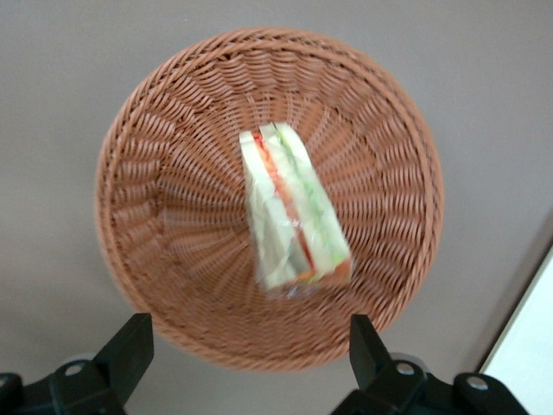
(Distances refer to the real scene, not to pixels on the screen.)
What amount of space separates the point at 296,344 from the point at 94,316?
0.709 feet

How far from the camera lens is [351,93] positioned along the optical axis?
0.921 feet

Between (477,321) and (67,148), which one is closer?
(67,148)

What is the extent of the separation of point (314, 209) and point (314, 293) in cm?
13.9

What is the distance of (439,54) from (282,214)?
8.71 inches

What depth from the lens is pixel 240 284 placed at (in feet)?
1.101

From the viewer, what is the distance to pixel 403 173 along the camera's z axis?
0.961 feet

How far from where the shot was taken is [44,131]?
319 mm

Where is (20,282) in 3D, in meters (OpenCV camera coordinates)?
(-0.269, 0.073, 0.347)

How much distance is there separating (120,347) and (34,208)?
28.8cm

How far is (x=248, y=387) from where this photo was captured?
1.211ft

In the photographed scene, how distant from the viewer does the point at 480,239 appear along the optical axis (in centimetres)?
33.8

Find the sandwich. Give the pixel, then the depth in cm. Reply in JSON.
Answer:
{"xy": [289, 212], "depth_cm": 22.5}

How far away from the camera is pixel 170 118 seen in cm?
29.2

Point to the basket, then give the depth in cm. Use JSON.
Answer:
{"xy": [155, 174], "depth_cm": 31.5}

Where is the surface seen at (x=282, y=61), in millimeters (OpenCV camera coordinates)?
(3, -122, 272)

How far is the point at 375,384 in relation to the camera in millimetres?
97

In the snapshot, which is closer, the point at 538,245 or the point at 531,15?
the point at 531,15
